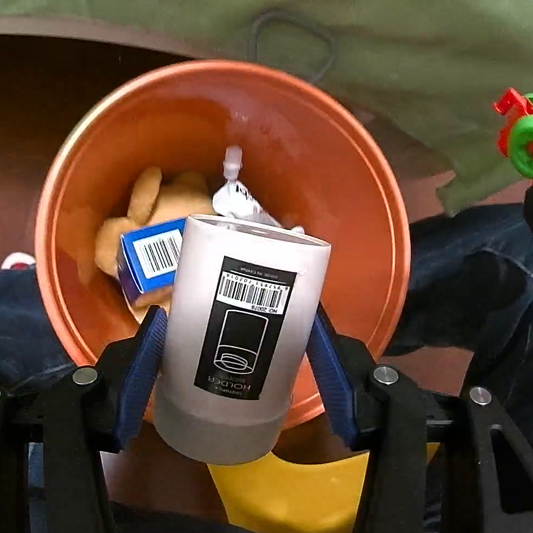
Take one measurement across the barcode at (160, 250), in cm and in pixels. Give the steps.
Physical size ~ 3.0 cm
Edges: (155, 235), (167, 272)
Size in the image = sqrt((167 - 155)**2 + (272 - 235)**2) = 39 px
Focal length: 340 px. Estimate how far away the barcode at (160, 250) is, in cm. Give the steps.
Depth = focal length * physical size / size in the image = 340 * 3.0 / 39 = 26.2 cm
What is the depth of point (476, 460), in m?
0.043
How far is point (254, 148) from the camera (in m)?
0.297
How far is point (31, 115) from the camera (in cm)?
41.1
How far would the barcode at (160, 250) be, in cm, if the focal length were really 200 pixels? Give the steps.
Depth = focal length * physical size / size in the image = 200 * 3.0 / 39 = 15.4 cm
